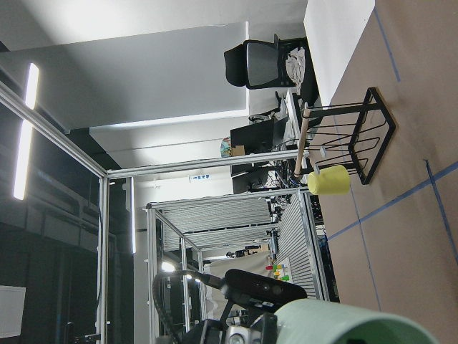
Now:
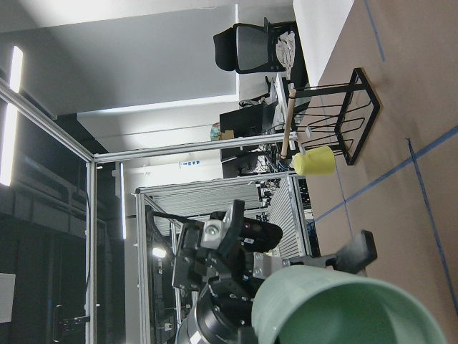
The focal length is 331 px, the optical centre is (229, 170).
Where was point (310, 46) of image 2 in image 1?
[321, 63]
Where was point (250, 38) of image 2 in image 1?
[260, 54]
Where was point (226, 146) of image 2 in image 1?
[237, 162]
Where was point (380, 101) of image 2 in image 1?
[395, 121]
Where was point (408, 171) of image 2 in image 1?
[426, 193]
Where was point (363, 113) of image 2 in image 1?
[378, 133]
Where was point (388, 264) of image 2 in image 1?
[406, 287]
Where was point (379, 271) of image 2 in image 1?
[397, 294]
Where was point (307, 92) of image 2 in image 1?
[320, 111]
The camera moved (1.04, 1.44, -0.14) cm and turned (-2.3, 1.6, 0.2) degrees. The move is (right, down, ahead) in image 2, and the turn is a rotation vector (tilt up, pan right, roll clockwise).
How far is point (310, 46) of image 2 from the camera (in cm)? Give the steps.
Same point in image 1: (321, 63)
Lens distortion: small
Without the rotation = (321, 63) rotated by (2.3, -1.6, -0.2) degrees = (312, 49)
Disparity in y = 49 − 46 = 3 px, too small to triangulate
Estimated depth ≈ 149.3 cm
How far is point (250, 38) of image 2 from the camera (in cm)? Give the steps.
Same point in image 1: (260, 54)
Lens distortion: small
Without the rotation = (260, 54) rotated by (2.3, -1.6, -0.2) degrees = (251, 39)
Disparity in x = 251 − 250 = 1 px, too small to triangulate
Estimated depth ≈ 311.8 cm
